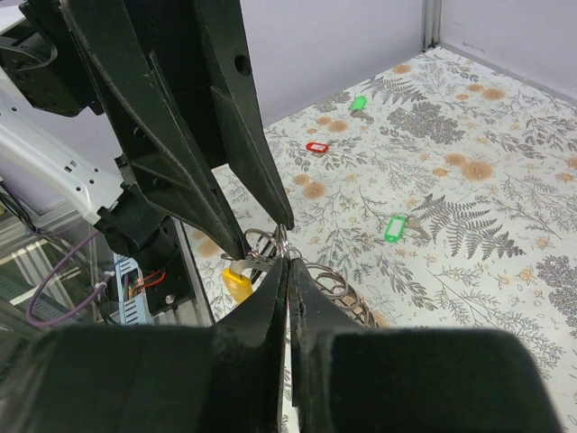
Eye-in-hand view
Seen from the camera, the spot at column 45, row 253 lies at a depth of 0.687 metres.
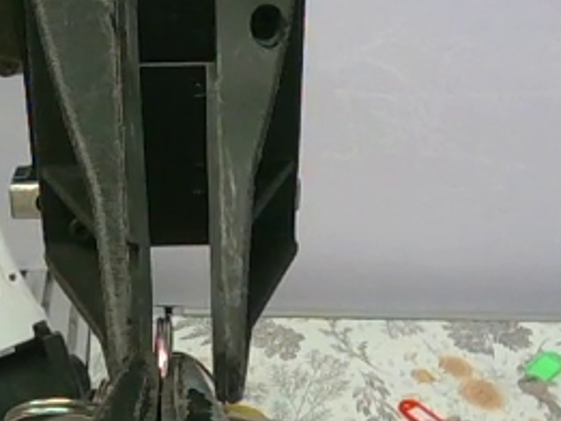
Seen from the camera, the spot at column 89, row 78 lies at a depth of 0.178 metres.
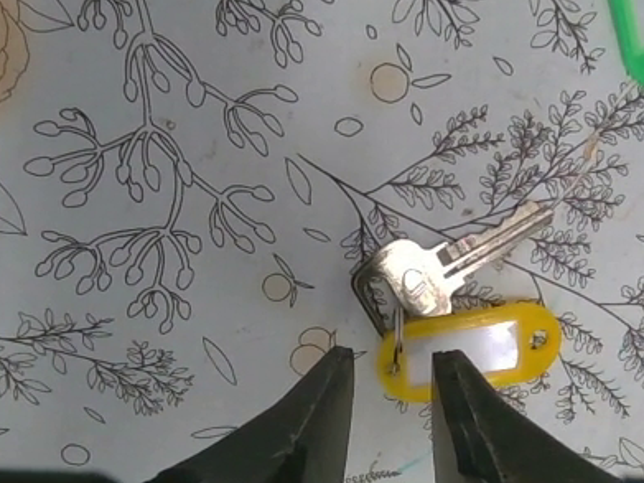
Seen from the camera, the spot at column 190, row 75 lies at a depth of 0.148 metres.
